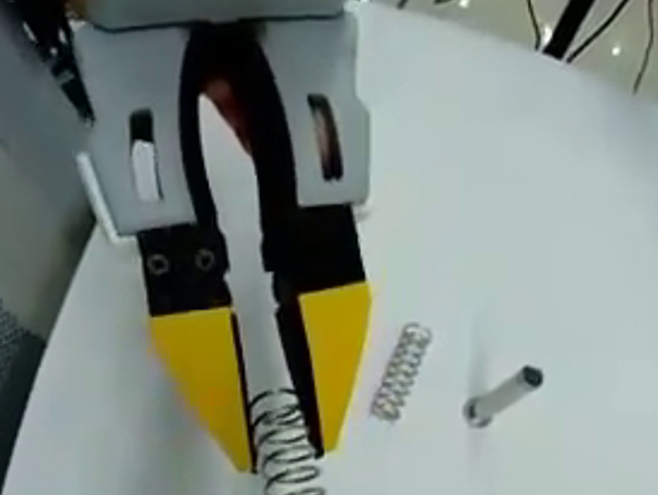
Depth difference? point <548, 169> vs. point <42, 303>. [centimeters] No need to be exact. 11
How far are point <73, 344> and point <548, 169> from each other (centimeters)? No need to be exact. 36
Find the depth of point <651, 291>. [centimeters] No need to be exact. 33
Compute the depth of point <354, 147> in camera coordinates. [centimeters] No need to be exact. 14
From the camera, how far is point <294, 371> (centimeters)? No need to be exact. 14
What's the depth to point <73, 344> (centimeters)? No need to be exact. 23
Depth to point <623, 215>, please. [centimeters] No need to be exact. 37
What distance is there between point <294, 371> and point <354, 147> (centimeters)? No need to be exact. 6
